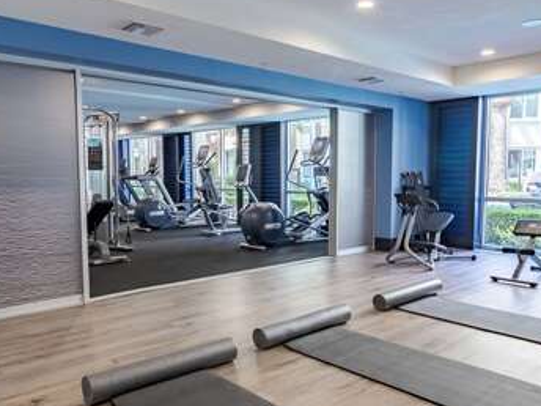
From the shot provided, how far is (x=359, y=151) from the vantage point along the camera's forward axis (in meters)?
7.94

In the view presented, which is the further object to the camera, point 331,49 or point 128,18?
point 331,49

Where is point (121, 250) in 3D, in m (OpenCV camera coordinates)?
(-2.38, 0.78, 7.95)

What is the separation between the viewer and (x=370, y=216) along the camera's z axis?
8.15m

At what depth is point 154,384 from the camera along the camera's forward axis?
2797mm

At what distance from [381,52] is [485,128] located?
3.07 metres

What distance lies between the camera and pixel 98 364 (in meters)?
3.21

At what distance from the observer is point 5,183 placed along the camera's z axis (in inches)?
167

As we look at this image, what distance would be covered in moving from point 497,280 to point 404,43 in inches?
114

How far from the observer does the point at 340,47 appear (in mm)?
5296

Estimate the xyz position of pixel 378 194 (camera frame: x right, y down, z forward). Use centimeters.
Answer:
(173, -13, 805)

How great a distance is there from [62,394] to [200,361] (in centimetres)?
80

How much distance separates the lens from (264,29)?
4528mm

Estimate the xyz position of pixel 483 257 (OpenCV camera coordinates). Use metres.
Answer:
(3.13, 0.81, 7.33)

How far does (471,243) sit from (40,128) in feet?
21.4

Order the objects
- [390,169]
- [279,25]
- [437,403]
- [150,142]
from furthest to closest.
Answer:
[150,142] > [390,169] > [279,25] > [437,403]

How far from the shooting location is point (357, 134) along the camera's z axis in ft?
25.9

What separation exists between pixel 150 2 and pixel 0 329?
110 inches

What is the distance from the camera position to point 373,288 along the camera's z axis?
539cm

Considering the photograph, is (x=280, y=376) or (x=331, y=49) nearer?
(x=280, y=376)

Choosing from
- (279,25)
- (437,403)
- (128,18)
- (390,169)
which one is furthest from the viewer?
(390,169)

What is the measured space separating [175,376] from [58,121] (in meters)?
2.75

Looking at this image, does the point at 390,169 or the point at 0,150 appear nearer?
the point at 0,150
